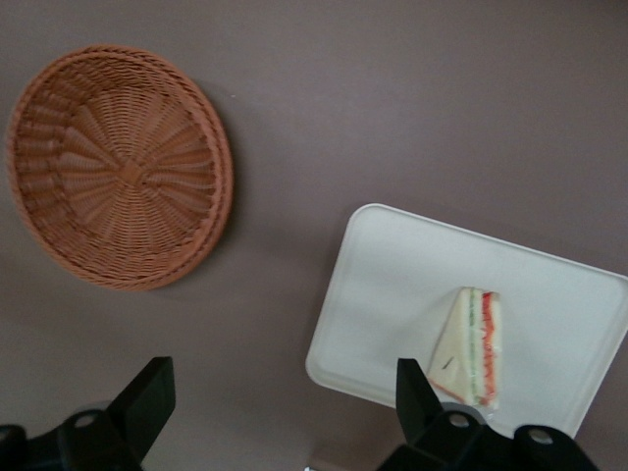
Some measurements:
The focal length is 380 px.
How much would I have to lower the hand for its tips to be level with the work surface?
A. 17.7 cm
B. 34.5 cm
B.
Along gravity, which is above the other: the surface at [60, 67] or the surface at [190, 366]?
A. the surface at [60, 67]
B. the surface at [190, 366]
A.
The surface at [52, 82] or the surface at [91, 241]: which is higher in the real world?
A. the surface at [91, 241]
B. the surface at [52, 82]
B.
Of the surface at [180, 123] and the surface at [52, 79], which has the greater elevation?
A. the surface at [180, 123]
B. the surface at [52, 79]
B.
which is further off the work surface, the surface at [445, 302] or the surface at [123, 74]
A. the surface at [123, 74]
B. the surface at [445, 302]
A.
